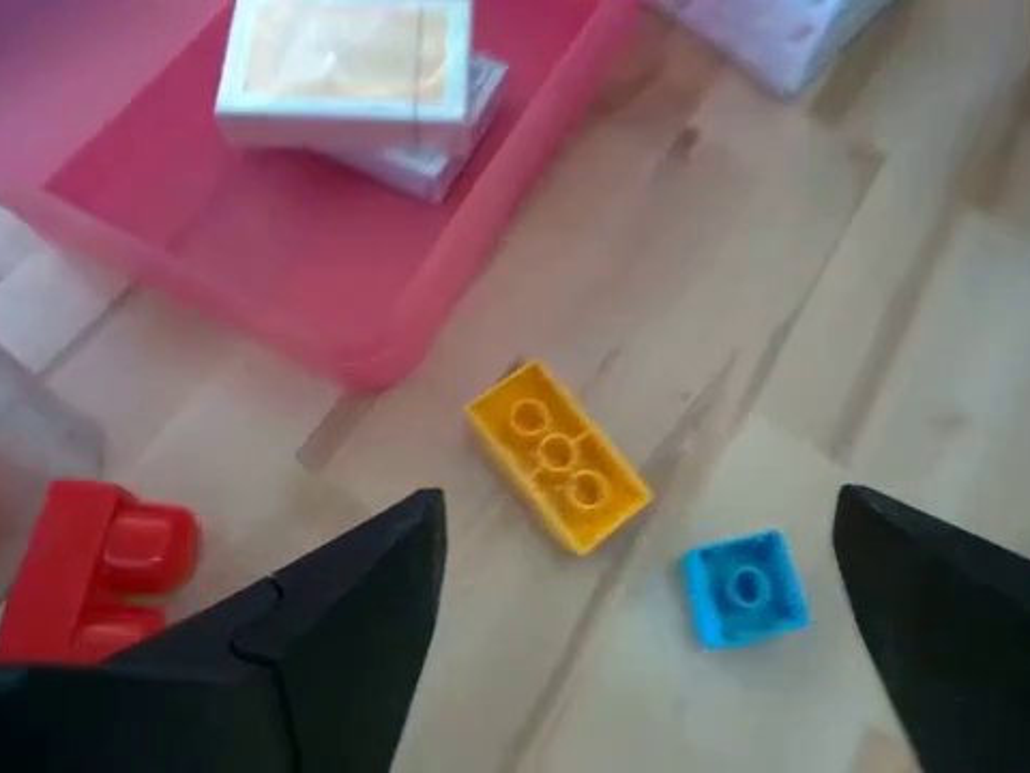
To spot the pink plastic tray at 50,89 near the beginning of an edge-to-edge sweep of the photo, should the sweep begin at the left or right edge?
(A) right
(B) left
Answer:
B
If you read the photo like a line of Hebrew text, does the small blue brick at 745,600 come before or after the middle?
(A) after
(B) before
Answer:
B
